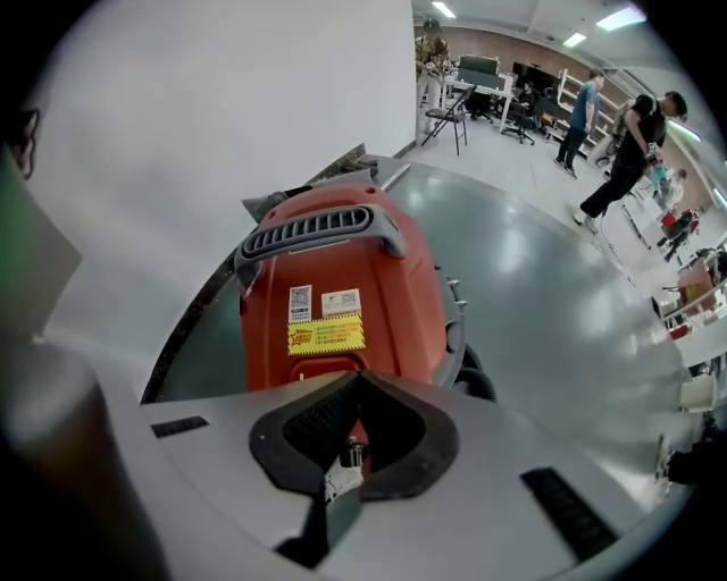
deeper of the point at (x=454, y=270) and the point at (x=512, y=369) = point at (x=454, y=270)
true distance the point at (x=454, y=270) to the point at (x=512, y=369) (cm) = 39.0
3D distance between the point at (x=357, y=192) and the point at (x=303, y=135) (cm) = 89.2
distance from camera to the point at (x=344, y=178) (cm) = 26.0
